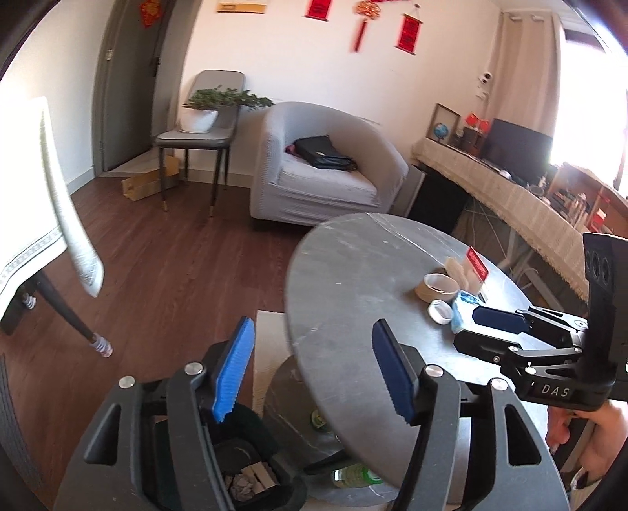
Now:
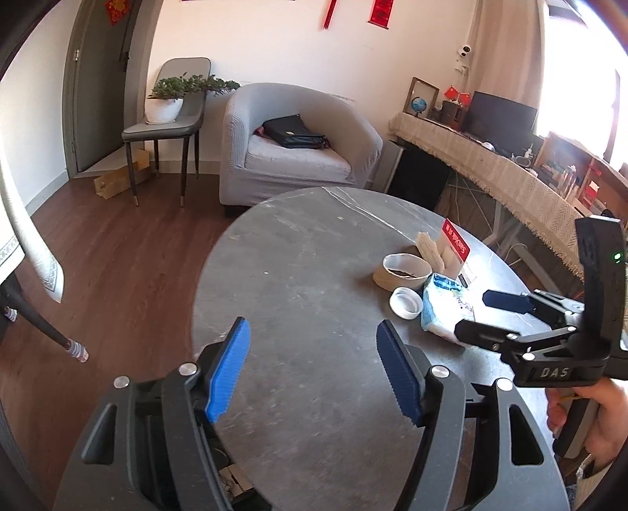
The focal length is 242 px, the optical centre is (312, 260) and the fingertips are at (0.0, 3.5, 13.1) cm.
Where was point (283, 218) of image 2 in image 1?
[341, 239]
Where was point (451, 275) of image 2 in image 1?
[473, 292]
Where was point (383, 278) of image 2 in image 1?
[424, 292]
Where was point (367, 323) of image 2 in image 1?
[415, 327]
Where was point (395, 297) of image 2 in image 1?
[432, 307]
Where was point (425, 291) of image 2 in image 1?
[454, 304]
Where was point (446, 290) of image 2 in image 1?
[469, 304]
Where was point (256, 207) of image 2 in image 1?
[317, 228]
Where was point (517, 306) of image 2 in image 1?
[514, 325]
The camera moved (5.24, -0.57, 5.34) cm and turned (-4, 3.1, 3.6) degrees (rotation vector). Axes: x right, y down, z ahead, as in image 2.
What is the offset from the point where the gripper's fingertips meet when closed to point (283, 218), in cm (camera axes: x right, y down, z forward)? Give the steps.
In image 1: (341, 239)
Lens distortion: small
Corrected for the turn = (341, 239) rotated by (4, -3.1, -3.6) degrees = (326, 221)
Shift in x = 326 - 283 = 43 px
Pixels from centre = 326 - 312 = 14 px
Depth = (focal length · move right - pixels from centre · move ahead) / shift = (242 · 5.24 - 14 · 5.34) / 43 = (1268.08 - 74.76) / 43 = 1193.32 / 43 = 27.8 cm
Right of the camera = (x - centre x) · depth / focal length = (283 - 312) · 27.8 / 242 = -3.3 cm
Down from the camera = (y - centre y) · depth / focal length = (218 - 260) · 27.8 / 242 = -4.8 cm
Offset = (right, down, depth) - fingertips = (-3.3, -4.8, 27.8) - (0.0, 3.5, 13.1) = (-3.3, -8.3, 14.7) cm
Between the fingers? no
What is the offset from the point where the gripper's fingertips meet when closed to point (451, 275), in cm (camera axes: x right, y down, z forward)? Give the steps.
In image 1: (473, 292)
Lens distortion: too large to triangulate
Depth by eye ≈ 24.6 cm
Right of the camera ≈ 16.2 cm
Down from the camera ≈ 1.7 cm
Offset = (right, down, depth) - fingertips = (16.2, 1.7, 24.6) - (0.0, 3.5, 13.1) = (16.2, -1.8, 11.5) cm
Between the fingers? no
